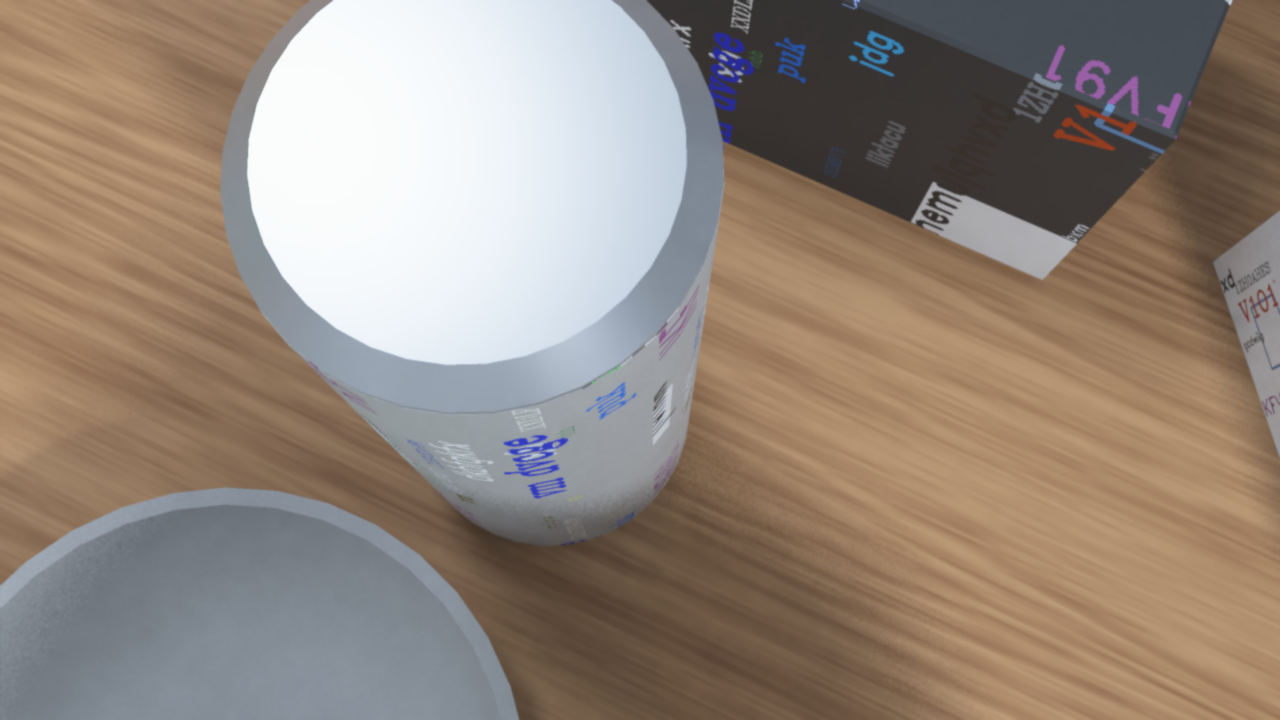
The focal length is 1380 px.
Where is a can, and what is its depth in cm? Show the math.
Location: (488, 240)
Endpoints: (239, 273), (710, 273)
Span in the image = 710 - 239 = 471 px
Real span ~ 4.9 cm
Distance from the camera = focal length * real span / span in the image = 1380 * 4.9 / 471 = 14.4 cm
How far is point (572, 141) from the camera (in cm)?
14.1
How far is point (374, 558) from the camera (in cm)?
24.4
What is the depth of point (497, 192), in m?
0.140
